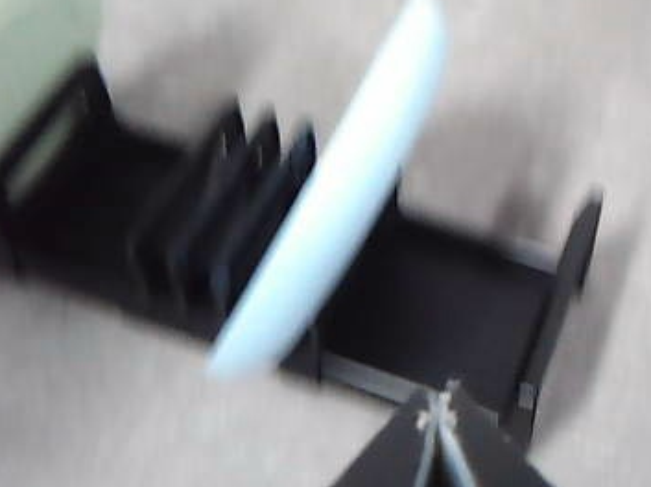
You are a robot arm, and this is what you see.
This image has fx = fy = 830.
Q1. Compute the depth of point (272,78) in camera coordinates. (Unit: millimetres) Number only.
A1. 583

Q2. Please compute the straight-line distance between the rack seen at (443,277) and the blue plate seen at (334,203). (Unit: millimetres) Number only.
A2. 185

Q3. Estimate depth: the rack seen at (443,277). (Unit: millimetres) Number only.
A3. 470

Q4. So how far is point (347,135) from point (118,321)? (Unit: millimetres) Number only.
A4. 243

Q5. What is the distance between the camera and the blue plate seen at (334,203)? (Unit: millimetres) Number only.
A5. 300

